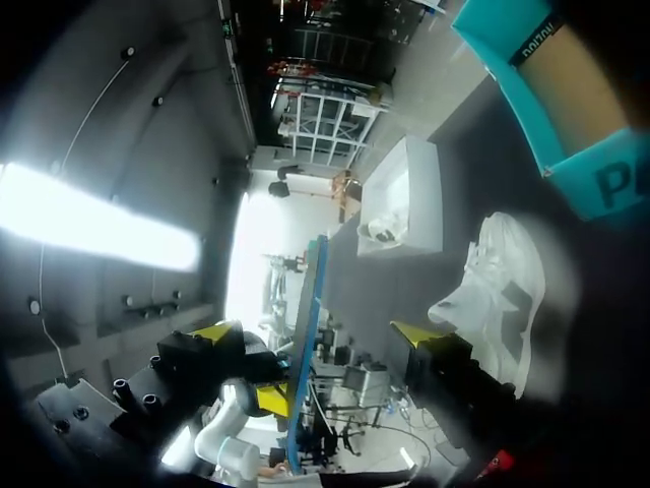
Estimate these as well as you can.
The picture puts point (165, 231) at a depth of 8.8 ft.
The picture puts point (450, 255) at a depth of 1.3 ft.
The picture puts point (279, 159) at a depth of 16.6 ft.
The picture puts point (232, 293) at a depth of 14.6 ft.
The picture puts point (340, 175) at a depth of 17.2 ft.
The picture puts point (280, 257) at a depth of 5.9 ft.
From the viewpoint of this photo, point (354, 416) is 7.6 ft away.
